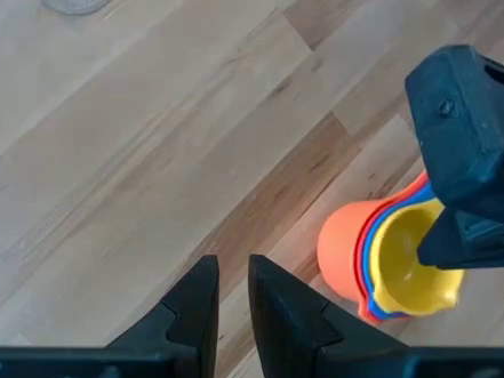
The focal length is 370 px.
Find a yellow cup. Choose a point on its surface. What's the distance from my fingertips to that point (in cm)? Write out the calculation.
Where the fingertips would meet: at (238, 273), depth ~ 11.0 cm
Yellow cup: at (407, 257), depth ~ 26.4 cm
Ahead = object depth - fingertip depth = 26.4 - 11.0 = 15.4 cm
Right of the fingertips ~ 13.6 cm
Down from the fingertips ~ 1.6 cm
Distance = sqrt(ahead**2 + right**2 + down**2) = sqrt(15.4**2 + 13.6**2 + 1.6**2) = 20.6 cm
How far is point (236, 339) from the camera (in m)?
0.281
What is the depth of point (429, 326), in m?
0.331
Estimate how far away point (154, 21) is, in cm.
26.1
